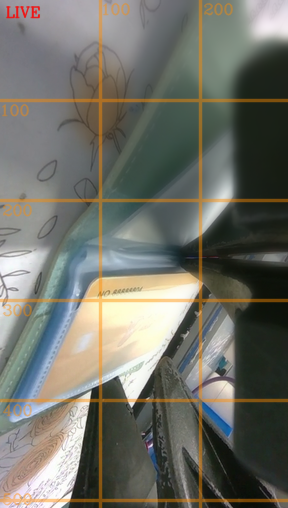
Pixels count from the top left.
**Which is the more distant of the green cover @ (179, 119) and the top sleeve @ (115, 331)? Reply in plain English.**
It's the top sleeve.

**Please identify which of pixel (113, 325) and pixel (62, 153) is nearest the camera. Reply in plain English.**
pixel (62, 153)

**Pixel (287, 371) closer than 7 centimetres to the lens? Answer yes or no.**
yes

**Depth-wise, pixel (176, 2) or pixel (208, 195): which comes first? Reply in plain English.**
Pretty sure it's pixel (176, 2).

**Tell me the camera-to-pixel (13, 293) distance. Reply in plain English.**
The camera is 8 centimetres from pixel (13, 293).

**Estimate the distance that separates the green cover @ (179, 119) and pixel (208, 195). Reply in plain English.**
Approximately 4 centimetres.

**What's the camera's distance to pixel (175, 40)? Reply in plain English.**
About 7 centimetres from the camera.

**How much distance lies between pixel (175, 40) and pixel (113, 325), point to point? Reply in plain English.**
I'd say 9 centimetres.

